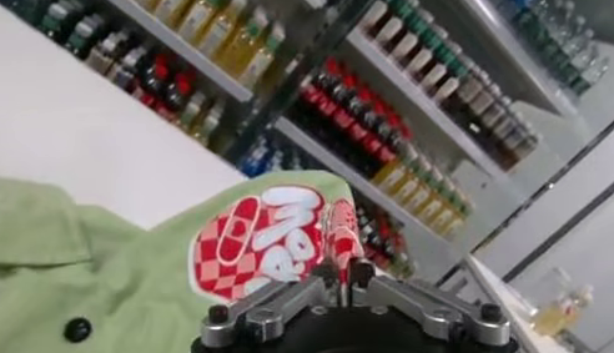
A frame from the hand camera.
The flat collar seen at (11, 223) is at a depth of 0.28 meters.
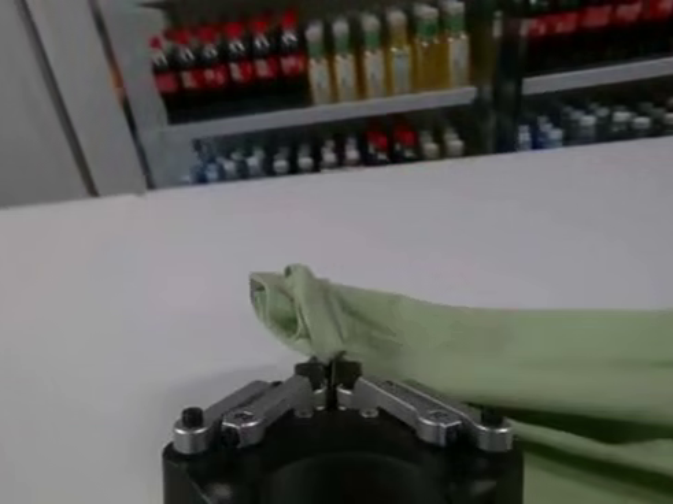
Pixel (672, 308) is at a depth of 0.33 meters.
